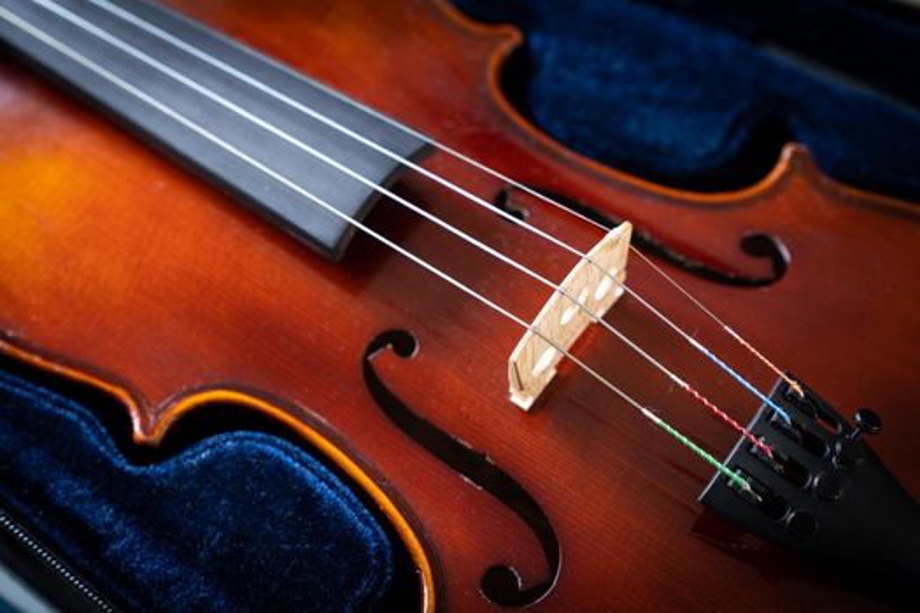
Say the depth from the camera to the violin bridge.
around 10.6in
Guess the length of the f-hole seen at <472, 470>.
around 2.7in
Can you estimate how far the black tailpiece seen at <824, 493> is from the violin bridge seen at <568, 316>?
around 2.6in
